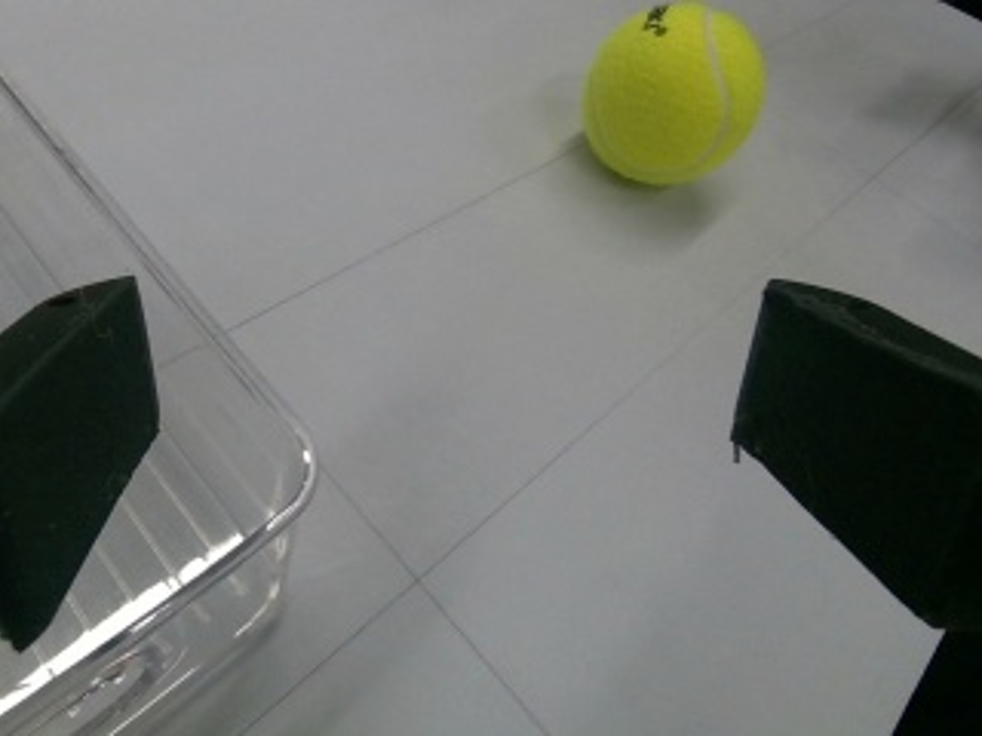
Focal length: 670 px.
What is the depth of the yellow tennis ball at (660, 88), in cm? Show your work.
Physical span: about 6.2 cm
Edges: (596, 59), (750, 129)
Apparent span = sqrt((750 - 596)^2 + (129 - 59)^2) = 169 px
Distance = focal length * physical span / apparent span = 670 * 6.2 / 169 = 24.6 cm
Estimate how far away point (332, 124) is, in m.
0.264
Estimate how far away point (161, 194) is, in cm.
22.5
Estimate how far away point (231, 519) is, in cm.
16.8
